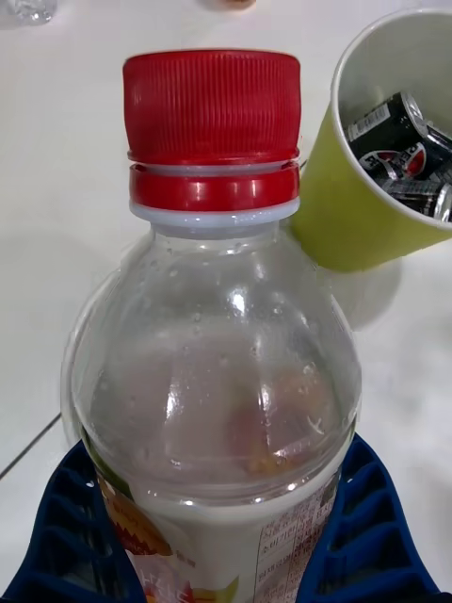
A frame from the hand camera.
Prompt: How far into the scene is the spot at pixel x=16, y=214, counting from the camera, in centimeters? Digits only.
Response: 46.2

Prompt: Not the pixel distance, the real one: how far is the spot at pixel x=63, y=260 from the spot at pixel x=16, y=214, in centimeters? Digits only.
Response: 8.4

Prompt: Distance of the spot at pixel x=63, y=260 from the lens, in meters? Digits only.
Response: 0.461

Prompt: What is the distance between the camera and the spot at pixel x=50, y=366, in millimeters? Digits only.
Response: 433

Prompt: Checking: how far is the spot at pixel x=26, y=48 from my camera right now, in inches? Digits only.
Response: 19.8

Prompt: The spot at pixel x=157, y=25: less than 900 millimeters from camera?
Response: Yes.

